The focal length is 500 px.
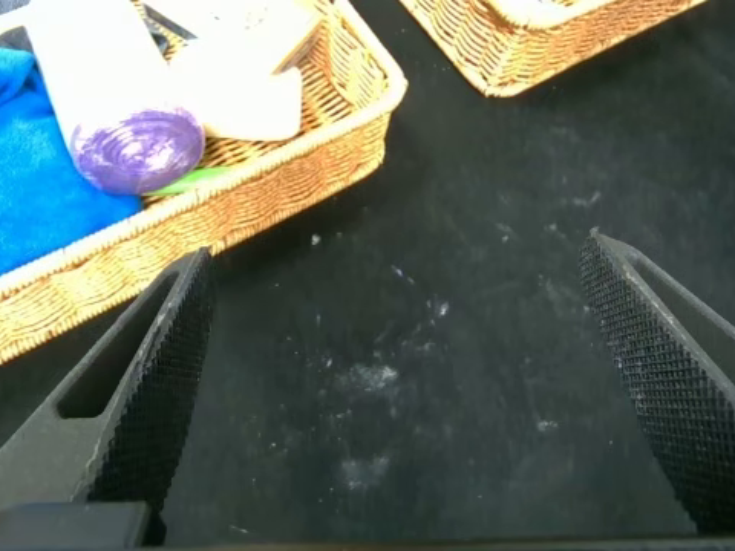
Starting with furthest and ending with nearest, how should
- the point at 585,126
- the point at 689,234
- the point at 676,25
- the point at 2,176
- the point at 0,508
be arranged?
the point at 676,25 > the point at 585,126 > the point at 689,234 > the point at 2,176 > the point at 0,508

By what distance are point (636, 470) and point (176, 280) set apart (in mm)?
281

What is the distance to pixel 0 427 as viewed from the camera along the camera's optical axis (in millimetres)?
243

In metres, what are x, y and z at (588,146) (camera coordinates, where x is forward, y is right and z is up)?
(0.372, 0.165, 0.097)

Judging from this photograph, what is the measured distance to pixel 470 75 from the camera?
374 mm

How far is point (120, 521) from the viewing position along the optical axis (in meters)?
0.060

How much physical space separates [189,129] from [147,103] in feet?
0.077

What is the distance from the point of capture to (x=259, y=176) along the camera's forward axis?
25.5 cm

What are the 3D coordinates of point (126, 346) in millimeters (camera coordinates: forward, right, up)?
(88, -43, -13)

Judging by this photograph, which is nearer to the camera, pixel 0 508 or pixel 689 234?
pixel 0 508

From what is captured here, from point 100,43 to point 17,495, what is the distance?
0.261m

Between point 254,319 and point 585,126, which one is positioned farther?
point 585,126

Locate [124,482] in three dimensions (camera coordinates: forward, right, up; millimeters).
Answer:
(74, -37, -32)

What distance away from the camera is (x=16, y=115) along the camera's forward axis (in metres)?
0.244

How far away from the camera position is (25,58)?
0.821 ft

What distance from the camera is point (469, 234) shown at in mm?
326

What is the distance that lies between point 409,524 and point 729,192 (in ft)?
1.103

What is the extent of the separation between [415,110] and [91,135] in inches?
8.63

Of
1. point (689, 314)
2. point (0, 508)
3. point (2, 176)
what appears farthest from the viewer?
point (2, 176)

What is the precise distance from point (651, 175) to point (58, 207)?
38.8 centimetres

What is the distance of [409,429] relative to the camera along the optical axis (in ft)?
0.887

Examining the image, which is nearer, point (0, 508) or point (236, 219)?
point (0, 508)

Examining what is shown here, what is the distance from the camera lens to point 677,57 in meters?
0.424
